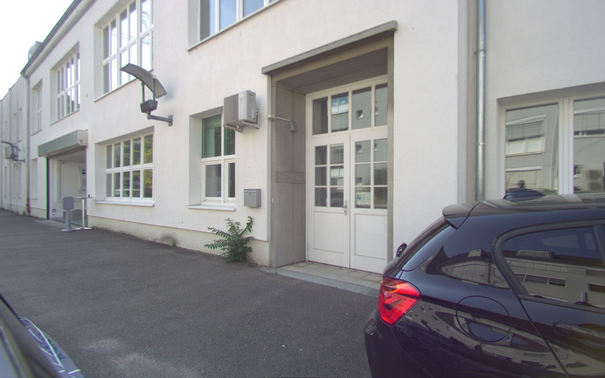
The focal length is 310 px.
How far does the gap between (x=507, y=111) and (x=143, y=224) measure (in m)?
8.94

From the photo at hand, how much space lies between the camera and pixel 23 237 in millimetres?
9757

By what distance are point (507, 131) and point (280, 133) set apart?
3474 mm

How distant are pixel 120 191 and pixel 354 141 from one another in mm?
8944

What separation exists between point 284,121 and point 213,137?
2.87 meters

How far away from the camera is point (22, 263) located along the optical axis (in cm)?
623

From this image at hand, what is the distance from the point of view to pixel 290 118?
5.95m

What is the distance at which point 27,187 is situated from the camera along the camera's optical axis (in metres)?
19.3

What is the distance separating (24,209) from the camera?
64.1 feet

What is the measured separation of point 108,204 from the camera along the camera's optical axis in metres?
10.8

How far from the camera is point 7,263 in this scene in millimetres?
6264

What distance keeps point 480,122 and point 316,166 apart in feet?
9.50

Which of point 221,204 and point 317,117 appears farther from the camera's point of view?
point 221,204

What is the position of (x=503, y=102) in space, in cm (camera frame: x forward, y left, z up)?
(409, -268, 108)

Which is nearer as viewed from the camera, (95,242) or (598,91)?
(598,91)

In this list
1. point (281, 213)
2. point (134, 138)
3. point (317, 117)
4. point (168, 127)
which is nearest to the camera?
point (281, 213)

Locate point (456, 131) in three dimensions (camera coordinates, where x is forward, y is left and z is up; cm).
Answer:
(365, -184, 64)

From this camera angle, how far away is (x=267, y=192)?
5677mm

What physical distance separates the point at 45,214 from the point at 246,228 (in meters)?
16.4

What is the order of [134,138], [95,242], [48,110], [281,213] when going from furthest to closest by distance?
[48,110], [134,138], [95,242], [281,213]

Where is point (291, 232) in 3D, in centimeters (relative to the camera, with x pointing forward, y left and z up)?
(588, 12, -81)

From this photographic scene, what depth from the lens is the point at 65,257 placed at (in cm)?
673
